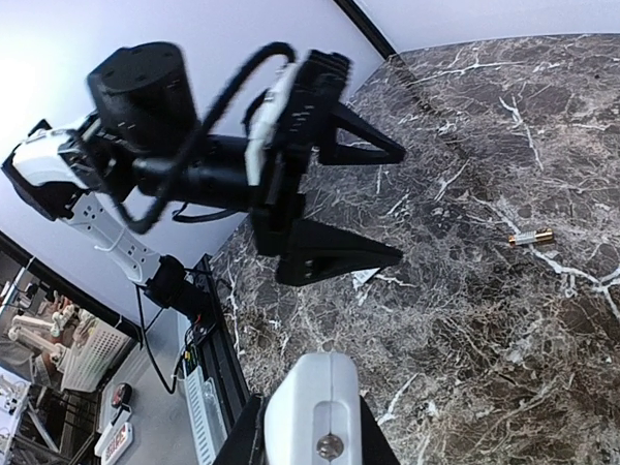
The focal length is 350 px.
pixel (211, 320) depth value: 611 mm.
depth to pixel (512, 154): 358 mm.
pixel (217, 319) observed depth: 610 mm.
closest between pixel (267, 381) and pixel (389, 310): Pixel (389, 310).
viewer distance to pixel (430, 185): 433 mm.
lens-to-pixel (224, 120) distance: 773 mm.
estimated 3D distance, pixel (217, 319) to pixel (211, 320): 13 mm.
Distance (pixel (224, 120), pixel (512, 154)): 621 mm.
